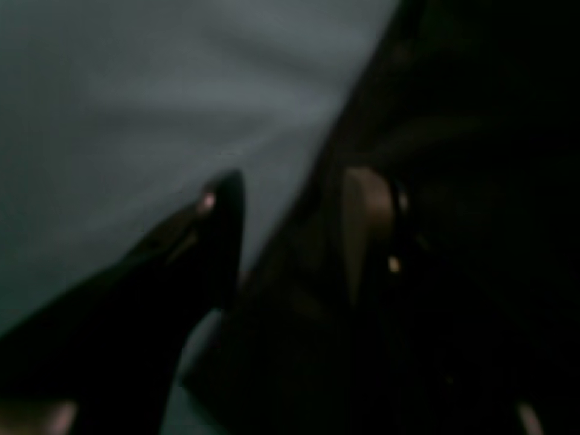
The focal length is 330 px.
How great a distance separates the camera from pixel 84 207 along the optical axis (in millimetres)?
213

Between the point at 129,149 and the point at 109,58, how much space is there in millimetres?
62

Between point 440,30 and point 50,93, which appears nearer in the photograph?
point 440,30

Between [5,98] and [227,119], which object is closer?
[227,119]

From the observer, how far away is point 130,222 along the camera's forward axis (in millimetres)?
201

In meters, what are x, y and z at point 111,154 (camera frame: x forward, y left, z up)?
(0.207, 0.110, 0.038)

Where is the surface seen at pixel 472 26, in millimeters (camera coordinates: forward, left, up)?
(139, -80, 83)

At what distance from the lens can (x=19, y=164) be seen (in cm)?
23.5

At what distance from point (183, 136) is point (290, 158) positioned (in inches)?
2.60

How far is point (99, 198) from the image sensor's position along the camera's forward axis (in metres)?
0.210

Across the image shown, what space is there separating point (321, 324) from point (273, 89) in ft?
0.402

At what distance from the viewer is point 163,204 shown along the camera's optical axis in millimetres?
194

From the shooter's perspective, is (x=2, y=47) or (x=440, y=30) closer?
(x=440, y=30)

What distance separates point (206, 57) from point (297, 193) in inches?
3.77

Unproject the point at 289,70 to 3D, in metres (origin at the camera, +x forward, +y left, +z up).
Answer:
(0.170, 0.000, 0.076)

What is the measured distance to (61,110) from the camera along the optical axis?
223mm

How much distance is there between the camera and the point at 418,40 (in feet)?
0.486

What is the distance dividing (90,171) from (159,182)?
0.054m

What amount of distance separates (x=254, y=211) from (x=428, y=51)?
11.2 centimetres

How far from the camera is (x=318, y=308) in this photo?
16.1cm

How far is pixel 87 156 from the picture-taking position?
214mm
